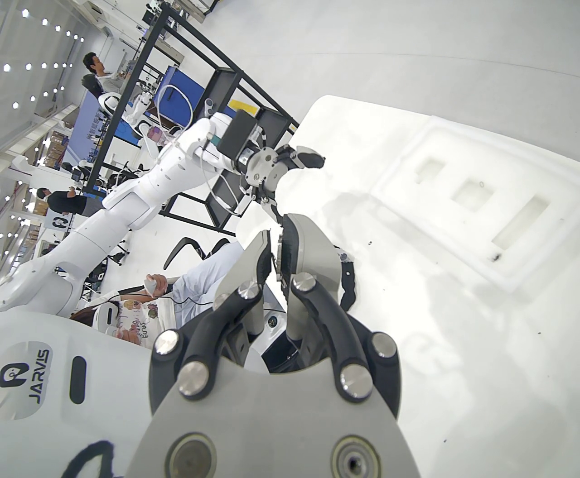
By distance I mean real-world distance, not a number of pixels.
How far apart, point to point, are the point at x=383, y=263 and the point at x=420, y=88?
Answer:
4.4 ft
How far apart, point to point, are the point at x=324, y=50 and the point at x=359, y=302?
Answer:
7.8 ft
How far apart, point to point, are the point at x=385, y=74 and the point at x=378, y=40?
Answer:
1.2 ft
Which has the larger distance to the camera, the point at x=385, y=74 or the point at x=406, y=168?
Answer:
The point at x=385, y=74
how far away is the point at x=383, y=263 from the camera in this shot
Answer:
1.5 ft
